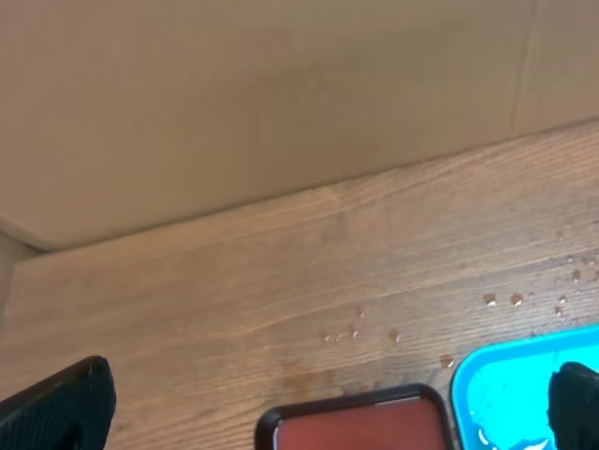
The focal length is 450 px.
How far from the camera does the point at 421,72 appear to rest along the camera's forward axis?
450mm

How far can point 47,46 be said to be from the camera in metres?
0.406

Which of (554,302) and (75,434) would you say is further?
(554,302)

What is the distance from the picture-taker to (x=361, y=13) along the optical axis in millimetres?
391

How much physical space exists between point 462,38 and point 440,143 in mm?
152

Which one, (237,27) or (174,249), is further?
(174,249)

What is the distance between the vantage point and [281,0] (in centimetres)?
37.8

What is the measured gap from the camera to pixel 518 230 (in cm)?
49.6

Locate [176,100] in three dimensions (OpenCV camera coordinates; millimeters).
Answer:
(-124, -127, 466)

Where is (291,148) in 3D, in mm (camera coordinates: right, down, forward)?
(-9, -91, 540)

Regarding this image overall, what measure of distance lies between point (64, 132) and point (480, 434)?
525 millimetres

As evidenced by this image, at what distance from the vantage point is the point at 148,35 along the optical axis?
0.400 meters

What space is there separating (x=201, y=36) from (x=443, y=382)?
40.5 cm

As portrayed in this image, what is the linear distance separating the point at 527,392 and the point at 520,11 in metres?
0.359

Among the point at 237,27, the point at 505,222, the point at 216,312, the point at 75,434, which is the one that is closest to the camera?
the point at 75,434

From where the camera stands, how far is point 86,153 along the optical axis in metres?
0.527

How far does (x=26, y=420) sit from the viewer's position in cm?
7.2

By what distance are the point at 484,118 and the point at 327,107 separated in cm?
18.9

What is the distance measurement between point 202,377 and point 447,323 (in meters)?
0.287

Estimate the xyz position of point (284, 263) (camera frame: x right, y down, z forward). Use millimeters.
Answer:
(-18, 48, 569)

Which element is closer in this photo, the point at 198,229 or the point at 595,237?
the point at 595,237

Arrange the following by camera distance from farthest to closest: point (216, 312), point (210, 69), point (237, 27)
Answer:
point (216, 312) → point (210, 69) → point (237, 27)

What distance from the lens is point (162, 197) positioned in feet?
1.999
